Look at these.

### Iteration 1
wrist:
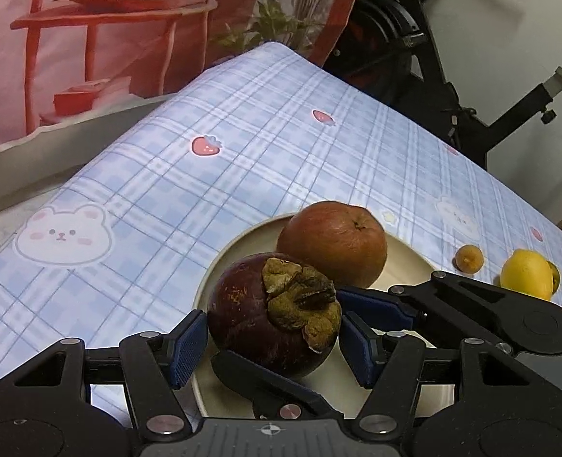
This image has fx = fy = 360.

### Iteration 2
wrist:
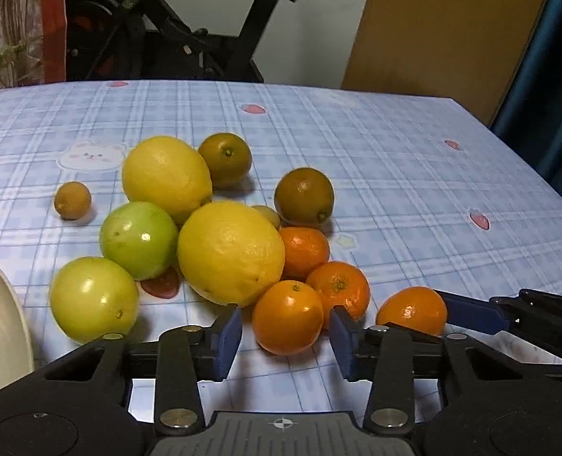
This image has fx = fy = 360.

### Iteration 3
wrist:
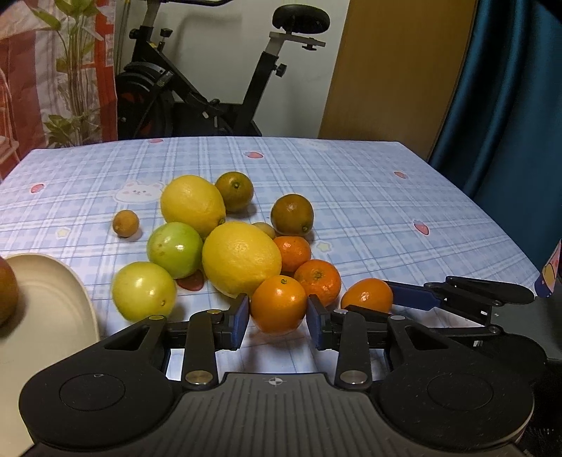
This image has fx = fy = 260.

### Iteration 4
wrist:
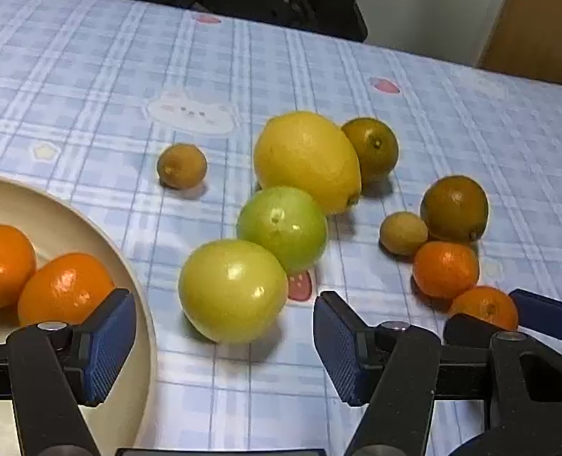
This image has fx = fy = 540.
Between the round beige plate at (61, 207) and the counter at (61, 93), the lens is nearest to the round beige plate.
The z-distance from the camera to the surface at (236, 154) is 34 cm.
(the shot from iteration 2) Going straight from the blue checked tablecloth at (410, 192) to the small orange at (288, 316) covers 21 cm.
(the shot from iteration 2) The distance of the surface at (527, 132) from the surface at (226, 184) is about 63 cm.
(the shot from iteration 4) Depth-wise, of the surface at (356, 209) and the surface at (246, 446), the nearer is the surface at (246, 446).
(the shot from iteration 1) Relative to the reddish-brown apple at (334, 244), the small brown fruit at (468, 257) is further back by 10 cm.
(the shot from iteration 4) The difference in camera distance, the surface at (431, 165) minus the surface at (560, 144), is -8 cm.
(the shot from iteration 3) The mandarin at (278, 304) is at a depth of 14 cm.
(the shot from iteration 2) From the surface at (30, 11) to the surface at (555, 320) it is 118 cm.
